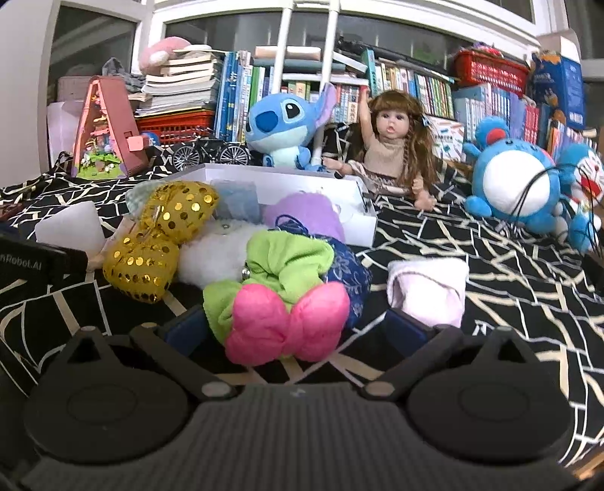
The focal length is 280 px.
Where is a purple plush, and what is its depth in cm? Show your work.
Location: (313, 210)
Edge pixels: (271, 205), (339, 219)
Apparent size = √((339 − 271)² + (219 − 205)²) = 69 px
Actual size ≈ 6.9 cm
Depth = focal length × actual size / apparent size = 280 × 6.9 / 69 = 28.0 cm
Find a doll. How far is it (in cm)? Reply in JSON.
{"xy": [397, 157], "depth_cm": 52.5}
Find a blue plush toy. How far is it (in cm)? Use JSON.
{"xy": [282, 125], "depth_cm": 49.6}
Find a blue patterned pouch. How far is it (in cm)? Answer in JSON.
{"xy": [347, 270], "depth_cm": 19.8}
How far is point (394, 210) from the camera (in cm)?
45.1
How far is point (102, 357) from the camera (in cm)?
6.3
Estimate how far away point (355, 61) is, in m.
0.560
